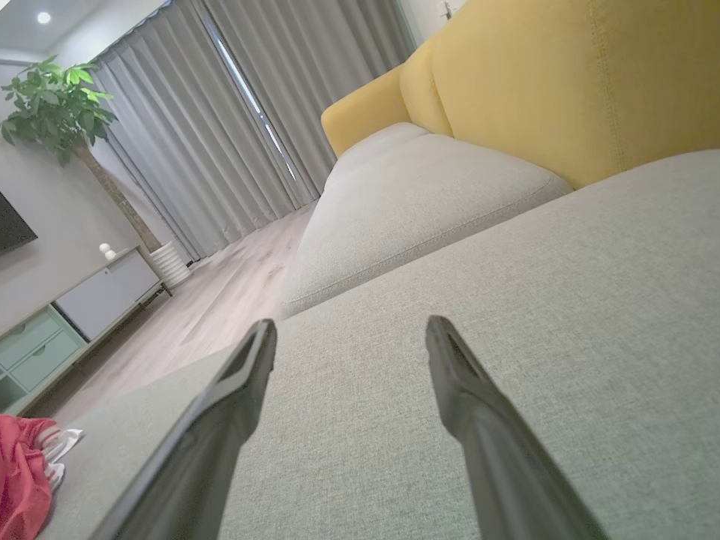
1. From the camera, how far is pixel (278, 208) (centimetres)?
393.8 centimetres.
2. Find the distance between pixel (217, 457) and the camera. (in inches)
2.6 inches.
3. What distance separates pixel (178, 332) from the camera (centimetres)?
206.6 centimetres.
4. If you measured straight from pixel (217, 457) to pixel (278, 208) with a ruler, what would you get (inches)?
158.3 inches.
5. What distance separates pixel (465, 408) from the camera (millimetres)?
78 millimetres.
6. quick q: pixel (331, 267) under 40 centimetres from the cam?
No.
